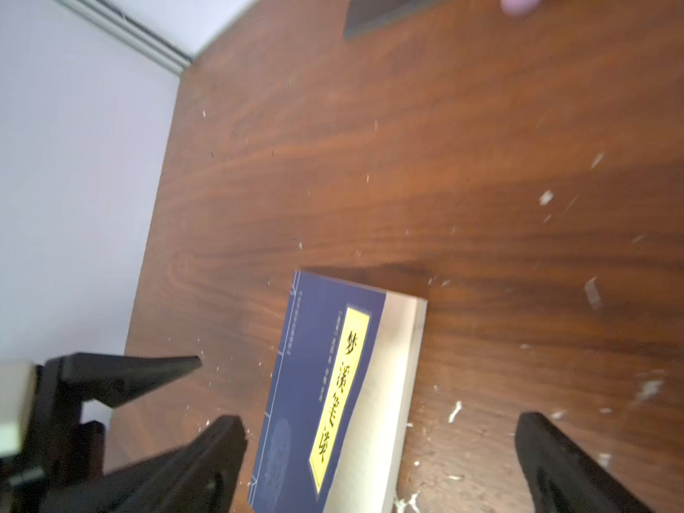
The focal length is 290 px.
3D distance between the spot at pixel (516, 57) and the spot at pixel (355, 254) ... 6 inches
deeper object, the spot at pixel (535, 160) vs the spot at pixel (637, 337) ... the spot at pixel (535, 160)
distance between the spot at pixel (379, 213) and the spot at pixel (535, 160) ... 4 inches
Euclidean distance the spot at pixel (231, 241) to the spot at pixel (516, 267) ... 12 inches
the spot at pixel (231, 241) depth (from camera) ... 14 inches
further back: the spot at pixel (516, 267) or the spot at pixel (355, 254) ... the spot at pixel (355, 254)
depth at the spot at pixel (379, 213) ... 9 inches
